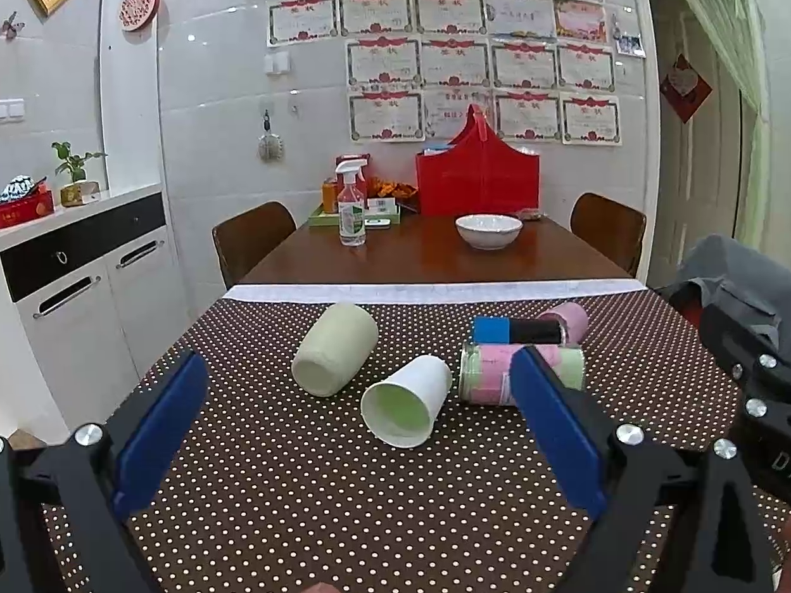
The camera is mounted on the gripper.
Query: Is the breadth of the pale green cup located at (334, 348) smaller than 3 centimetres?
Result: No
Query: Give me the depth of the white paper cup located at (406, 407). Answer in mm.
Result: 351 millimetres
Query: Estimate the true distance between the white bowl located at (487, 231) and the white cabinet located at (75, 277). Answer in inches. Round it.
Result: 47 inches
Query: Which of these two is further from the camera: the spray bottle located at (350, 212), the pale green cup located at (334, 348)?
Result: The spray bottle
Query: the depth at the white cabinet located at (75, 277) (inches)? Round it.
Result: 40 inches
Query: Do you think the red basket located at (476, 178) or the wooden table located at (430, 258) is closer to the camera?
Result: The wooden table
